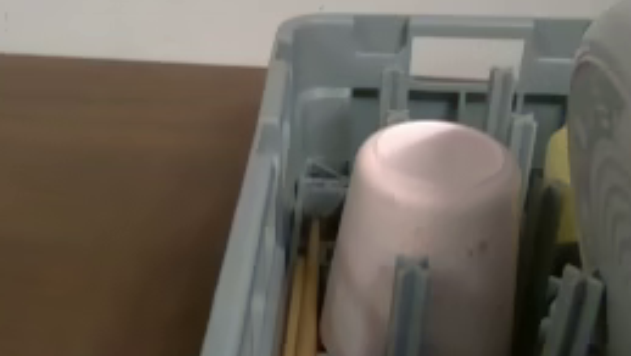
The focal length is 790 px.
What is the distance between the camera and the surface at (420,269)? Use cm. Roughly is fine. 26 centimeters
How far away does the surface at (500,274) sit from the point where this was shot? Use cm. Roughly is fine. 29 centimeters
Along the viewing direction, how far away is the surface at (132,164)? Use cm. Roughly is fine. 50 centimeters
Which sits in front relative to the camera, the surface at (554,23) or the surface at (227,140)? the surface at (554,23)
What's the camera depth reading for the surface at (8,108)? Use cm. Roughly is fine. 57 centimeters
